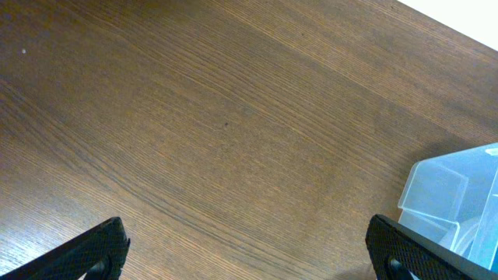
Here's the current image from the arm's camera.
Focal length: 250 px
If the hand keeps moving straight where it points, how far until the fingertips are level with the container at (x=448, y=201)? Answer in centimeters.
18.5 cm.
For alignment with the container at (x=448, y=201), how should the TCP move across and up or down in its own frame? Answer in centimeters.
Right by 25.6 cm, then down by 13.9 cm.
